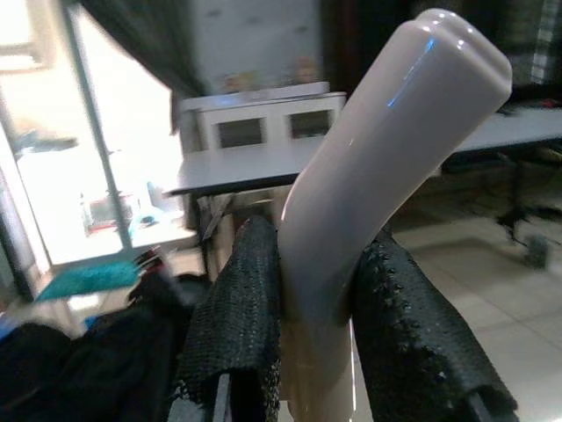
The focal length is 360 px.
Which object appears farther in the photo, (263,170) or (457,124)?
(263,170)

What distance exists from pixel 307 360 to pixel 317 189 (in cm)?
4.4

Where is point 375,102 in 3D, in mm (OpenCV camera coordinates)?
(18, -20, 69)

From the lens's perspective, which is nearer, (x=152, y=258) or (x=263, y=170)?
(x=263, y=170)

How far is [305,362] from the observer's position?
0.089m

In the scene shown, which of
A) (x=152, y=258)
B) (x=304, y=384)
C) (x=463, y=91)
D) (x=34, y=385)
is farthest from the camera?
(x=152, y=258)

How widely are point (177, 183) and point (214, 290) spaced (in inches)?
34.17

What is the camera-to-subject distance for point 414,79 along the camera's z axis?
0.066 meters

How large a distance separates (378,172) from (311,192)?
1.5 cm

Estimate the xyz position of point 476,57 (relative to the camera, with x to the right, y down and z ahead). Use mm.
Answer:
(36, -28, 66)

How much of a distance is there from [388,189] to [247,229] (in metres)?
0.034

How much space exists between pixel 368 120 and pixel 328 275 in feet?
0.111

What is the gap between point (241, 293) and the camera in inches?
2.49

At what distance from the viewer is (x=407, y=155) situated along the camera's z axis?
70 mm

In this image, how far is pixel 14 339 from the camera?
88.9 cm

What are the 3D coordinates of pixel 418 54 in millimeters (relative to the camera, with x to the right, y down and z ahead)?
(25, -28, 66)

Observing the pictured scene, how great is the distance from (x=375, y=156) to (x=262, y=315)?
0.037 meters

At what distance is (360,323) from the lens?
0.072m

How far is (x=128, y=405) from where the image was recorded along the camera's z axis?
2.722 ft

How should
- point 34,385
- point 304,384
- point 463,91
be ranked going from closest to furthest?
point 463,91
point 304,384
point 34,385

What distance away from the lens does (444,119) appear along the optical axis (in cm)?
6.7

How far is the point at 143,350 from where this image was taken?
0.970 meters
